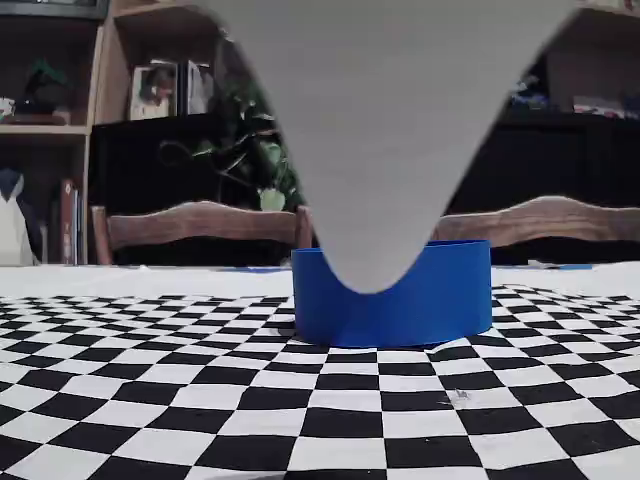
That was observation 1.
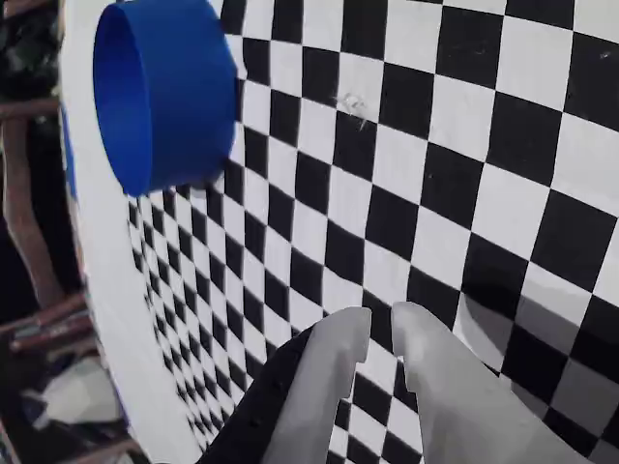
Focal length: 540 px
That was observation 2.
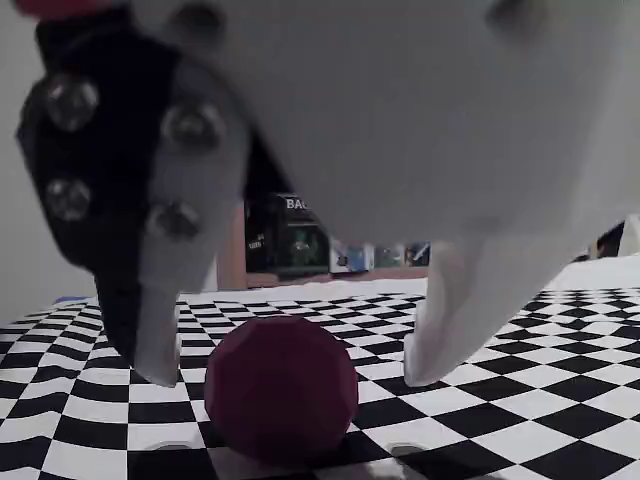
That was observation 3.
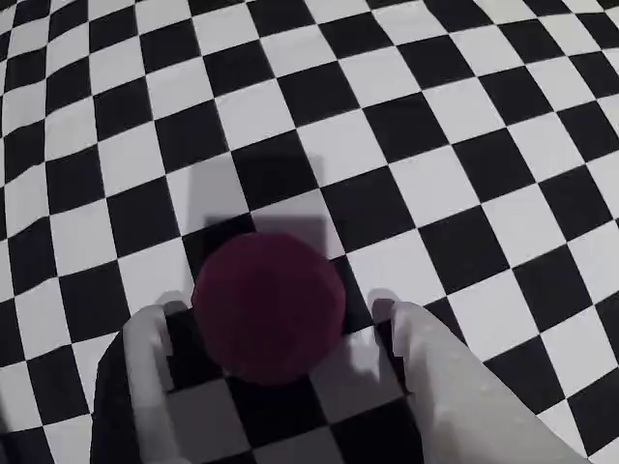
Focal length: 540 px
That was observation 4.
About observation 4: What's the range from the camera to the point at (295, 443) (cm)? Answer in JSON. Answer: {"estimate_cm": 12.4}
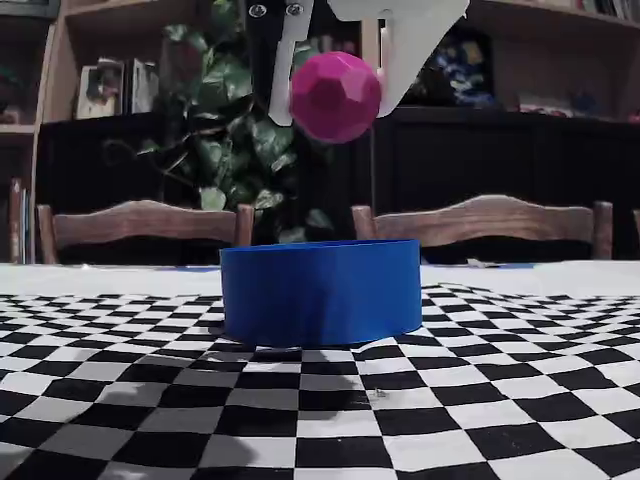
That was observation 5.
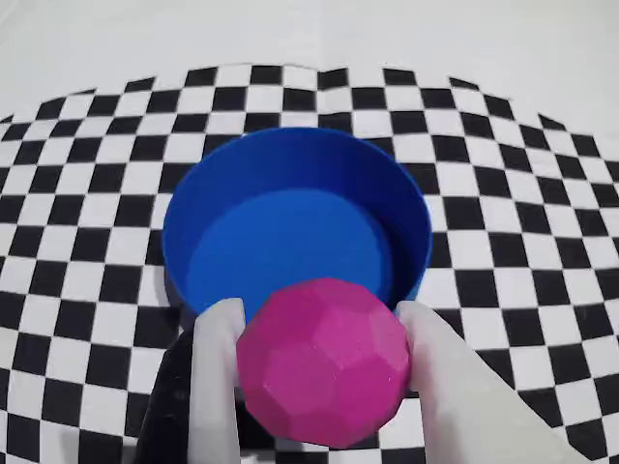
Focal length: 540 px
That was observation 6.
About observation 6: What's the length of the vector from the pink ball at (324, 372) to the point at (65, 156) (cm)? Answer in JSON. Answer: {"estimate_cm": 23.5}
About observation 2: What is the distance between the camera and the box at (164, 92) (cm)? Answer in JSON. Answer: {"estimate_cm": 19.6}
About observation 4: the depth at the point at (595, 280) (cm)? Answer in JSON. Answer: {"estimate_cm": 14.0}
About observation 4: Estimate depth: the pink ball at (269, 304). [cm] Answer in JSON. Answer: {"estimate_cm": 10.7}
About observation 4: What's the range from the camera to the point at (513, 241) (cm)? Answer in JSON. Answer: {"estimate_cm": 14.3}
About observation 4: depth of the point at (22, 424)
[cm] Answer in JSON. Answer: {"estimate_cm": 11.9}
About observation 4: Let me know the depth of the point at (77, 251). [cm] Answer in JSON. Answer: {"estimate_cm": 13.9}
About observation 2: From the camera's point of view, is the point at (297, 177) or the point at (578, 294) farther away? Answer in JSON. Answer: {"estimate": "point at (297, 177)"}
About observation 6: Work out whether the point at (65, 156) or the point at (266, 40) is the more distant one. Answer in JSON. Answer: {"estimate": "point at (266, 40)"}
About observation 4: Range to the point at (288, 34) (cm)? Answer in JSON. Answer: {"estimate_cm": 16.9}
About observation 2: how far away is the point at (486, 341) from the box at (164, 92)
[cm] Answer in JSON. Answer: {"estimate_cm": 15.2}
